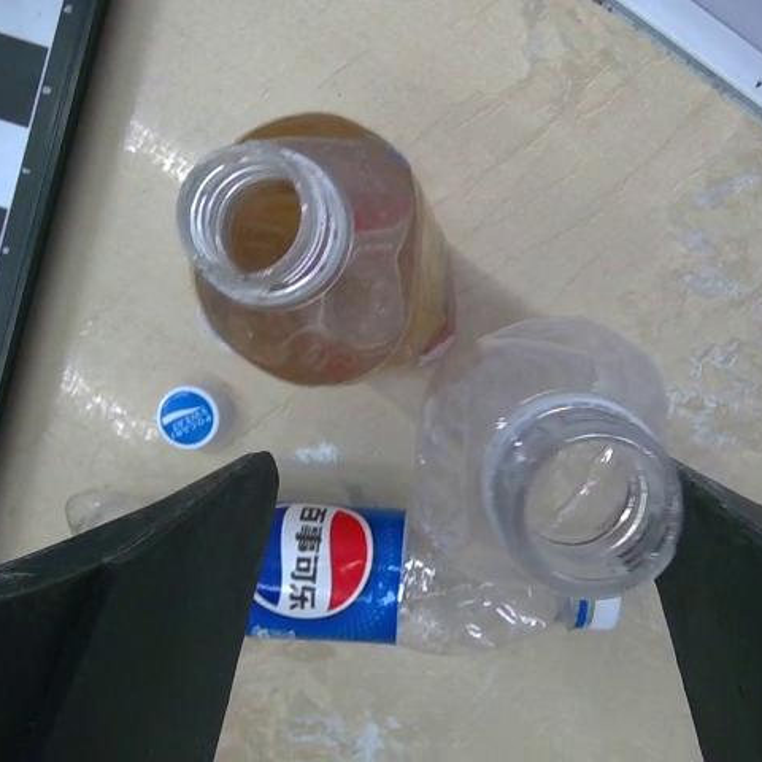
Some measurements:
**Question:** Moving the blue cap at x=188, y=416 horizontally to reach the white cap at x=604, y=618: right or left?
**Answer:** right

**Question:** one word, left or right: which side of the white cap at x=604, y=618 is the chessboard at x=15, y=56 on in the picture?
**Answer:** left

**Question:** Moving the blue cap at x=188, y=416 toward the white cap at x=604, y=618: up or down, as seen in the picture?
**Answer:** down

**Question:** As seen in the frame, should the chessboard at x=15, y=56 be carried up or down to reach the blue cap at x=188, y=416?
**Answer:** down

